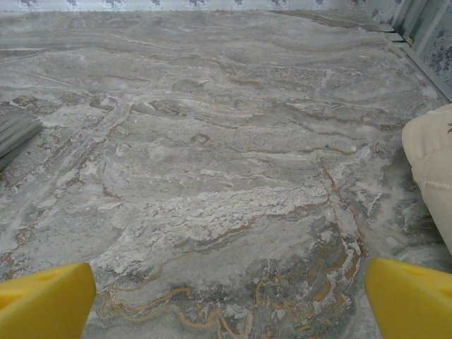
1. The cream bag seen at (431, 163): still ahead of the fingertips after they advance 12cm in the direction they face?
no
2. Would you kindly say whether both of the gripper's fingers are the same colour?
Yes, they are.
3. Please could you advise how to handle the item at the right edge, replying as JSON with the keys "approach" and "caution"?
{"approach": "Move the camera to the right to see the whole item first, then close the fingers gently around a raised part of it", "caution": "Only part of it is in view, so its shape and contents are unknown; avoid squeezing hard"}
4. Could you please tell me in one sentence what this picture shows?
Two yellow gripper fingers reach in over a grey, marble-patterned surface with brown veins, with a cream item partly in view on the right, a grey ridged object on the left, and a blue-and-white patterned backdrop at the top.
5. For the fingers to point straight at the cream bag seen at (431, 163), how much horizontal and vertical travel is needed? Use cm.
right: 12.2cm, then up: 0.5cm
